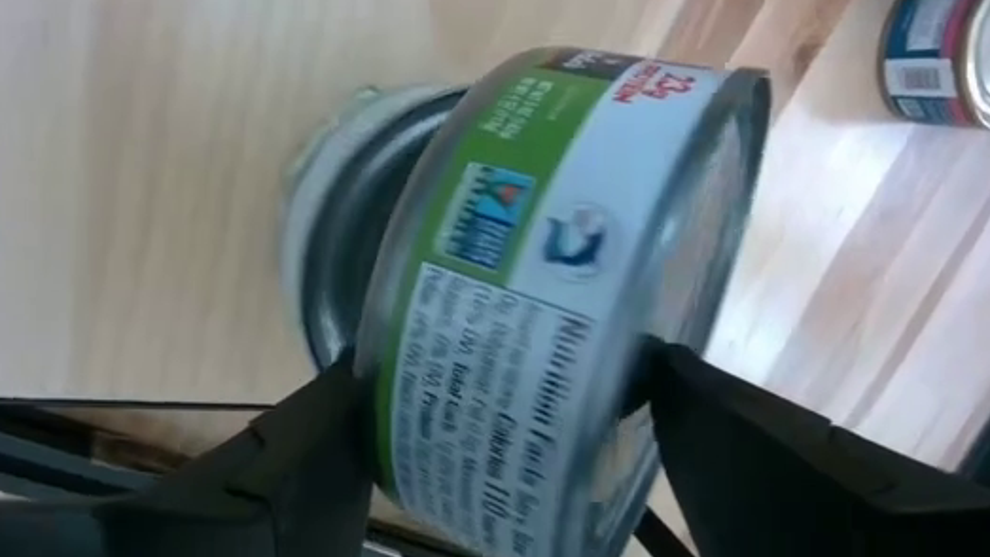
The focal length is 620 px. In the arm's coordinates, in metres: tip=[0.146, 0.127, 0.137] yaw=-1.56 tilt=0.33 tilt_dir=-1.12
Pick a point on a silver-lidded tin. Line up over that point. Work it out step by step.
Silver-lidded tin: pixel (972, 29)
Going straight down, the gripper lands at: (514, 379)
Offset right in the picture ≈ 0.265 m
Offset up in the picture ≈ 0.090 m
Picture right, in the arm's axes = (cos(yaw), sin(yaw)) = (cos(-1.56), sin(-1.56)) = (0.011, -1.000)
Picture up, in the arm's axes = (-sin(yaw), cos(yaw)) = (1.000, 0.011)
Move = offset right × picture right + offset up × picture up = 0.265 × (0.011, -1.000) + 0.090 × (1.000, 0.011) = (0.093, -0.264) m
Target = tip + move = (0.146, 0.127) + (0.093, -0.264) = (0.239, -0.137) m
Length of the move = √(0.093² + (-0.264)²) = 0.280 m
Lined up to begin with (within 0.02 m)? 0.280 ≥ 0.02, so no
